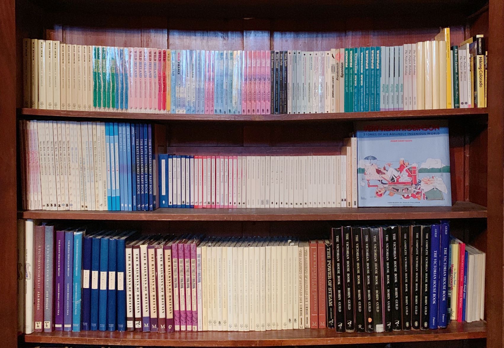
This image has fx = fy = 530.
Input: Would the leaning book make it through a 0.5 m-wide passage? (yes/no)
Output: yes
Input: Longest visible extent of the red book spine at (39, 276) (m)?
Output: 0.28
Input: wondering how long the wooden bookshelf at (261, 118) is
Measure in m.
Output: 1.23
